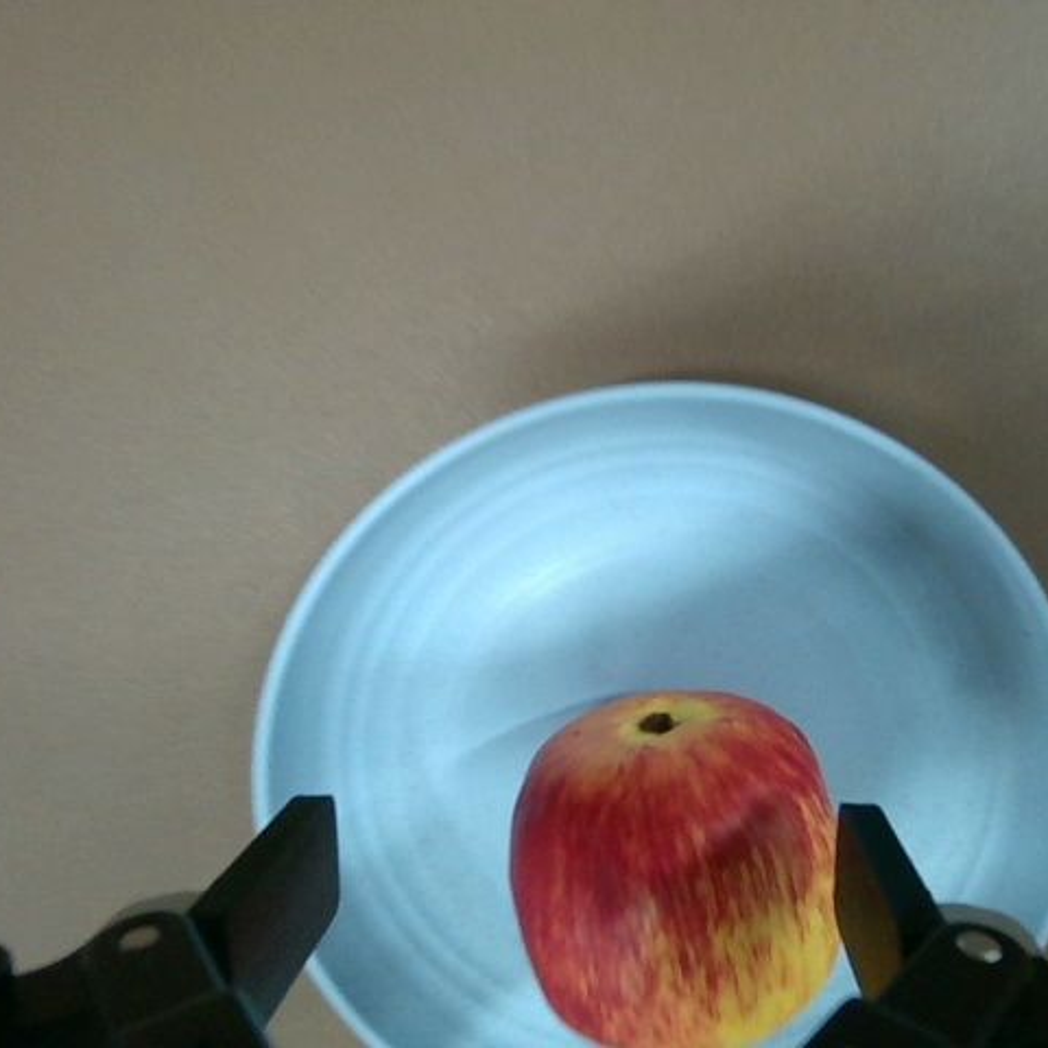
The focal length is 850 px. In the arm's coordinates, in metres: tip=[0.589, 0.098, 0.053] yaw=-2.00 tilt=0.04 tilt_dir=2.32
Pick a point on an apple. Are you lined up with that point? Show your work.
Apple: pixel (677, 863)
Where the gripper would land: (589, 853)
Gap right in the image ≈ 0.017 m
Gap up in the image ≈ 0.003 m
Image right, in the arm's axes = (cos(yaw), sin(yaw)) = (cos(-2.00), sin(-2.00)) = (-0.416, -0.909)
Image up, in the arm's axes = (-sin(yaw), cos(yaw)) = (0.909, -0.416)
Move = gap right × image right + gap up × image up = 0.017 × (-0.416, -0.909) + 0.003 × (0.909, -0.416) = (-0.004, -0.017) m
Goal = tip + move = (0.589, 0.098) + (-0.004, -0.017) = (0.585, 0.081) m
Distance to move = √((-0.004)² + (-0.017)²) = 0.017 m
Lined up (within 0.02 m)? 0.017 < 0.02, so yes
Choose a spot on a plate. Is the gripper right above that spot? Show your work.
Plate: pixel (658, 549)
Where the gripper would land: (589, 853)
Gap right in the image ≈ 0.015 m
Gap up in the image ≈ 0.052 m
Image right, in the arm's axes = (cos(yaw), sin(yaw)) = (cos(-2.00), sin(-2.00)) = (-0.416, -0.909)
Image up, in the arm's axes = (-sin(yaw), cos(yaw)) = (0.909, -0.416)
Move = gap right × image right + gap up × image up = 0.015 × (-0.416, -0.909) + 0.052 × (0.909, -0.416) = (0.041, -0.035) m
Goal = tip + move = (0.589, 0.098) + (0.041, -0.035) = (0.630, 0.063) m
Distance to move = √(0.041² + (-0.035)²) = 0.054 m
Lined up (within 0.02 m)? 0.054 ≥ 0.02, so no
